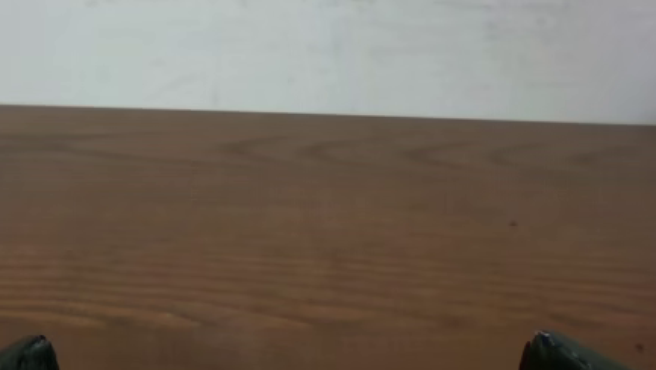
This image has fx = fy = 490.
**How far from the camera would you say point (53,90) is? Use centimetres. Number only.**
55.4

**Which one is farther, camera-wise: point (299,105) or point (176,364)?**
point (299,105)

**How far back from the lens is point (271,322)? Use centimetres. Number only.**
31.8

**how far point (394,367) from point (176,364)
Use centimetres. Number only.**
13.0

**Need depth of point (223,5) from the camera. Use centimetres. Number only.**
53.1

